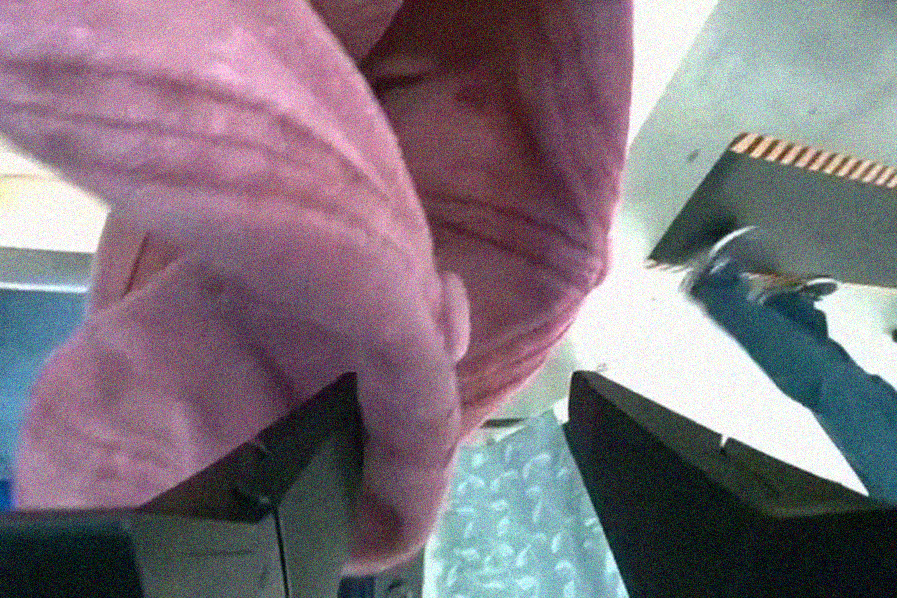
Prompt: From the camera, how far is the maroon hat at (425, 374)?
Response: 3.5in

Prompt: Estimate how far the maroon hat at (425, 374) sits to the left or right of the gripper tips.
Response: left by 0.4in

